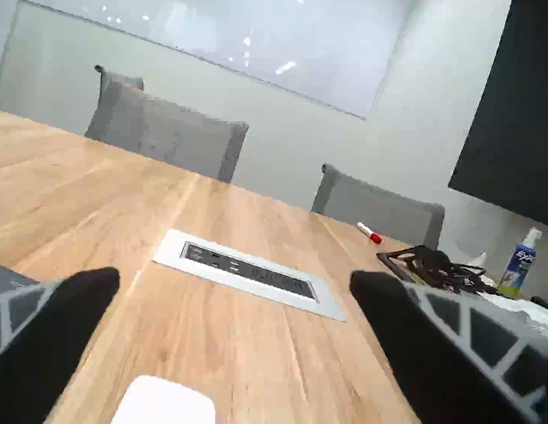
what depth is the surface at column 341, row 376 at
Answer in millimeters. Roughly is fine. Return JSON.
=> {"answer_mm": 349}
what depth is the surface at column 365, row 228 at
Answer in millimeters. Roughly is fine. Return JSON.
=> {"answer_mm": 1071}
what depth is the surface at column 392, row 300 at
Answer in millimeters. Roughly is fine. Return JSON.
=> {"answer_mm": 95}
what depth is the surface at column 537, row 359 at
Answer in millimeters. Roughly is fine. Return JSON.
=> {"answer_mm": 67}
